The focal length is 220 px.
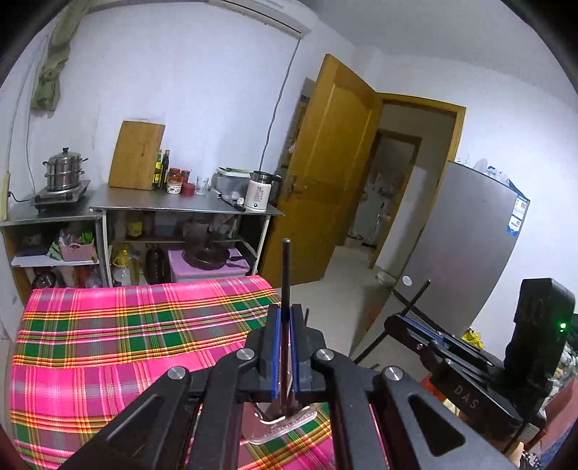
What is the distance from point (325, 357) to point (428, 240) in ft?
3.694

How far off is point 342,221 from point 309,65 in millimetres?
1497

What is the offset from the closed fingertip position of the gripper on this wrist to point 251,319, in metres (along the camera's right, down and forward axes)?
(-0.090, 0.134, 0.417)

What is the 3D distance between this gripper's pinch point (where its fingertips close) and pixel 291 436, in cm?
32.2

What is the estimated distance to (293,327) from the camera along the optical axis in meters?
0.094

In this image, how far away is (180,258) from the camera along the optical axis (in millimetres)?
1355

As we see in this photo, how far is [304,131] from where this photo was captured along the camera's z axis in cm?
133.9

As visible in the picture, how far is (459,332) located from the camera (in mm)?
796

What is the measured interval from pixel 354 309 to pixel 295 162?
1.427m

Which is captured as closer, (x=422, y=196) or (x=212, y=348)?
(x=212, y=348)

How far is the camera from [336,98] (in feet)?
4.292

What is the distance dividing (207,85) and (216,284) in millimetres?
1374

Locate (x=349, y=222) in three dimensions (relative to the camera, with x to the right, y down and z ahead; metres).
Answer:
(1.010, -0.490, 3.460)

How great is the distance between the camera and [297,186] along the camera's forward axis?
154.3 centimetres

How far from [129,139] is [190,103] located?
47.4 centimetres

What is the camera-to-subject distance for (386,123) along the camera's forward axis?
105.03 inches

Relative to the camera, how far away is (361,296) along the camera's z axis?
2.270m

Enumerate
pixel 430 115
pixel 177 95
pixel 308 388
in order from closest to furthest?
pixel 308 388 → pixel 177 95 → pixel 430 115

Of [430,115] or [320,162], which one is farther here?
[430,115]

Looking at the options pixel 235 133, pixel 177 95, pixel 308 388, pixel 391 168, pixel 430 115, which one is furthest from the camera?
pixel 391 168

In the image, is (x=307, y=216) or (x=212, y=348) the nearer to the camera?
(x=212, y=348)

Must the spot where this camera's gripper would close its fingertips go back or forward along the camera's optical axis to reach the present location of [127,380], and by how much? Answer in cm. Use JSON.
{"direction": "forward", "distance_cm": 14.3}

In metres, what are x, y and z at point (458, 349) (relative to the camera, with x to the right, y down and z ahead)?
(0.154, 0.086, 0.141)

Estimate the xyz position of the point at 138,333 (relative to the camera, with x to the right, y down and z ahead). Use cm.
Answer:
(-31.7, 17.1, 37.5)

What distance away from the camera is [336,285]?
2354 millimetres

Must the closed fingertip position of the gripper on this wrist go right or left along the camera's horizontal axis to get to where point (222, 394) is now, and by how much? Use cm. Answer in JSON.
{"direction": "left", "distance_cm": 1.9}

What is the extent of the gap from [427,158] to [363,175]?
3.699 ft
